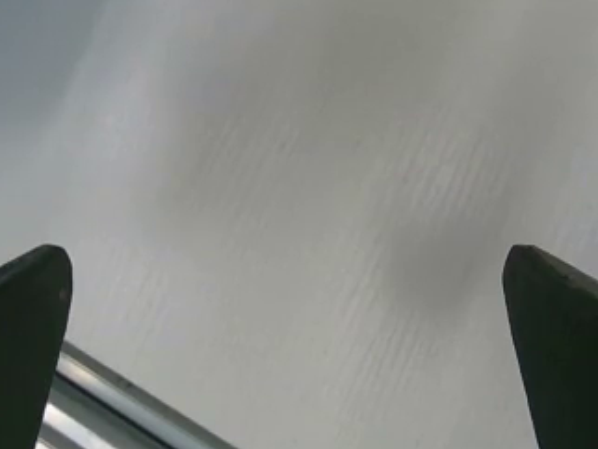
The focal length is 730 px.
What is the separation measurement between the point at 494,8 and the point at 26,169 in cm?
22.9

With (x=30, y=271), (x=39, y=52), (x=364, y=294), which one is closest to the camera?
(x=30, y=271)

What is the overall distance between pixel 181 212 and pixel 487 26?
0.15 m

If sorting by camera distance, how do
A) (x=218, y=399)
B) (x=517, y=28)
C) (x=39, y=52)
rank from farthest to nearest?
1. (x=39, y=52)
2. (x=218, y=399)
3. (x=517, y=28)

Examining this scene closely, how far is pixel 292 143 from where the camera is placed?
307 mm

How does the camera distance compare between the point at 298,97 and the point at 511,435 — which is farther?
the point at 298,97

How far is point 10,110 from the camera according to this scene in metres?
0.36

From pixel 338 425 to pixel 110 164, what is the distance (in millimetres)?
155

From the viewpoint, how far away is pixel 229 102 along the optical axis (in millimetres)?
316

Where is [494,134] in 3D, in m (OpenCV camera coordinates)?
(0.076, -0.035, 0.279)

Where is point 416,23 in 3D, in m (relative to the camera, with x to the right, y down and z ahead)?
(0.048, -0.081, 0.287)

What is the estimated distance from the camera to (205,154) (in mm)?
321

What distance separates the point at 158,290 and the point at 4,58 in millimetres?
142

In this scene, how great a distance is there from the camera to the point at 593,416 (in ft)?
0.35

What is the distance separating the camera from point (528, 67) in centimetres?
27.4

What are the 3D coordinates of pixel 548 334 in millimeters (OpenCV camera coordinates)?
(43, 19, 126)

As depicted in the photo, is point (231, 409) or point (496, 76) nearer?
point (496, 76)

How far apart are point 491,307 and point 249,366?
105 mm

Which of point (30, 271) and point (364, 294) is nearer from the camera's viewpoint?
point (30, 271)

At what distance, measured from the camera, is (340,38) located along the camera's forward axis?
11.75 inches

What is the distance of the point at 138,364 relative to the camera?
1.097ft

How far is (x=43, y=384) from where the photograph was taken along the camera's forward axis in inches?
5.36

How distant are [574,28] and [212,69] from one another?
151 millimetres
